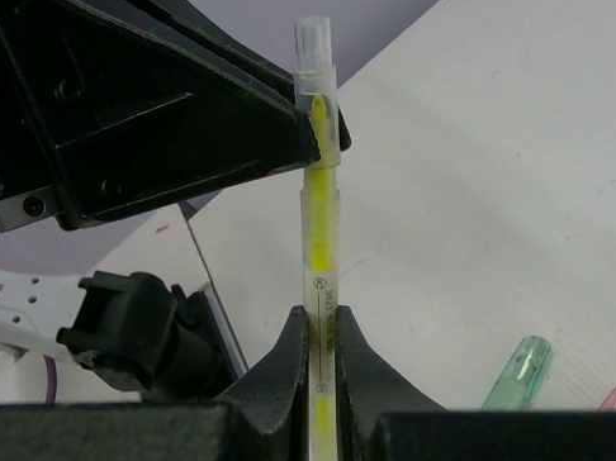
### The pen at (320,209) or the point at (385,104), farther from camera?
the point at (385,104)

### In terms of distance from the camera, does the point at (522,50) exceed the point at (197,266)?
no

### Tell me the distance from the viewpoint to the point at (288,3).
approximately 63.0 cm

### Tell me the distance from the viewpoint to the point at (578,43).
approximately 48.5 cm

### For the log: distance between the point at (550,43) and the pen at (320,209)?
approximately 49.1 cm

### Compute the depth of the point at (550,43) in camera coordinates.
approximately 50.6 cm

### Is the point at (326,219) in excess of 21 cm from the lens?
no

